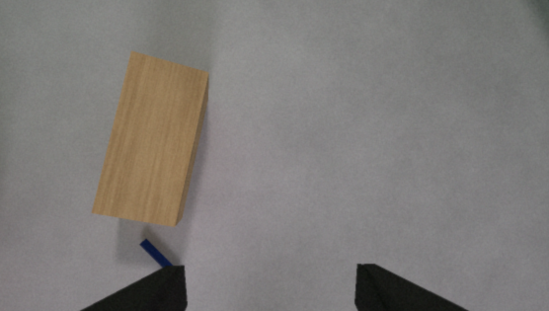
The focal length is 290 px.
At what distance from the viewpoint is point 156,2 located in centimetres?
21.0

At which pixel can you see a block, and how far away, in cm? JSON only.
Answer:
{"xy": [153, 141], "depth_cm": 15.2}

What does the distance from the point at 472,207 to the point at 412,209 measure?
59 millimetres

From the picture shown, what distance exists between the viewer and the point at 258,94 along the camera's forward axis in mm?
218

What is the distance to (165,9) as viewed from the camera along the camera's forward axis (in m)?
0.21

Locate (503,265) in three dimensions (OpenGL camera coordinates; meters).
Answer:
(0.198, -0.097, -0.251)

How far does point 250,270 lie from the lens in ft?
0.66

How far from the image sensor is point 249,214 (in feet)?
0.68

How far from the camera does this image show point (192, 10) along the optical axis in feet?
0.70

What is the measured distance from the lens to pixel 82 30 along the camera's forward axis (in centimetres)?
19.6

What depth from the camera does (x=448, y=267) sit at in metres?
0.24

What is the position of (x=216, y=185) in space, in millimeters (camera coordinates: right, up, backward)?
(-41, -22, -204)
